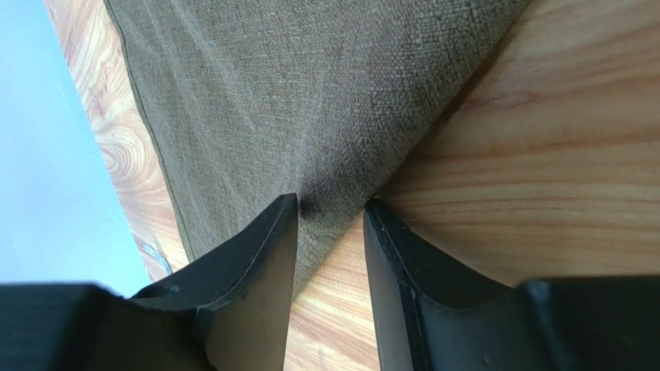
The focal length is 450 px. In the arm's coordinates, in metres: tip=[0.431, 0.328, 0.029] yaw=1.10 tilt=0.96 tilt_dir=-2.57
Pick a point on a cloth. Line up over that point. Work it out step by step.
Cloth: at (312, 19)
Where the gripper would land: (345, 203)
Gap right in the image ≈ -0.017 m
Gap up in the image ≈ 0.059 m
Image right, in the arm's axes = (cos(yaw), sin(yaw)) = (cos(1.10), sin(1.10)) = (0.454, 0.891)
Image up, in the arm's axes = (-sin(yaw), cos(yaw)) = (-0.891, 0.454)
Move = gap right × image right + gap up × image up = -0.017 × (0.454, 0.891) + 0.059 × (-0.891, 0.454) = (-0.060, 0.012) m
Target = tip + move = (0.431, 0.328) + (-0.060, 0.012) = (0.371, 0.340) m
Distance to move = √((-0.060)² + 0.012²) = 0.061 m
Lined up to begin with (within 0.02 m)? 0.061 ≥ 0.02, so no
